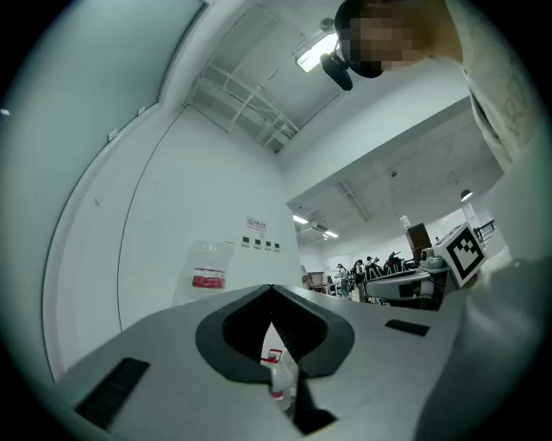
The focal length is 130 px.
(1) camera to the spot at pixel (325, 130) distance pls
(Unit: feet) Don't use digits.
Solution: six feet
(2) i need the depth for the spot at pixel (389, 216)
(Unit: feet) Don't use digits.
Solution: sixteen feet
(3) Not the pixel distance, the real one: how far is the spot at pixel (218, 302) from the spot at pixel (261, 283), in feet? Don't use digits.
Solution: four feet
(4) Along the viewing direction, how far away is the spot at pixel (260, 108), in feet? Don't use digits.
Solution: five feet
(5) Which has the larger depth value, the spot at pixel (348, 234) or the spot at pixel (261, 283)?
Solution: the spot at pixel (348, 234)
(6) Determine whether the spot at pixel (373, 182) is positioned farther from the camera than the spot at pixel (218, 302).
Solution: yes
